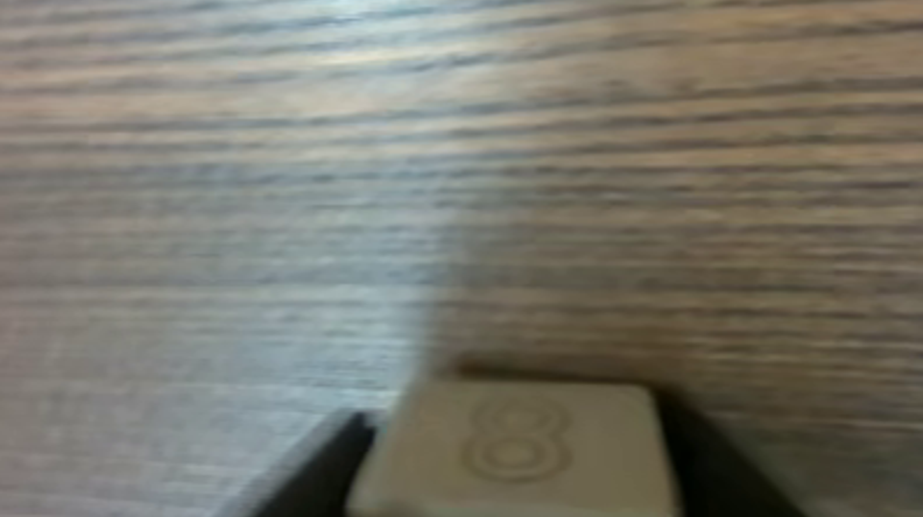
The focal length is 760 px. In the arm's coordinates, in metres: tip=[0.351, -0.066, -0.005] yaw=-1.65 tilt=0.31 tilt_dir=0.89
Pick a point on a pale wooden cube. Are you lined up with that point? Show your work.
Pale wooden cube: at (513, 497)
Where the gripper would land: (529, 451)
Error right in the image: about 0.004 m
Error up in the image: about 0.010 m, ignoring height (the point only appears below the landing spot because of the viewpoint)
Image right, in the arm's axes = (cos(yaw), sin(yaw)) = (cos(-1.65), sin(-1.65)) = (-0.079, -0.997)
Image up, in the arm's axes = (-sin(yaw), cos(yaw)) = (0.997, -0.079)
Move = error right * image right + error up * image up = 0.004 * (-0.079, -0.997) + 0.010 * (0.997, -0.079) = (0.010, -0.005) m
Goal = tip + move = (0.351, -0.066) + (0.010, -0.005) = (0.361, -0.071) m
Length of the move = sqrt(0.010^2 + (-0.005)^2) = 0.011 m
Lined up (within 0.02 m)? 0.011 < 0.02, so yes
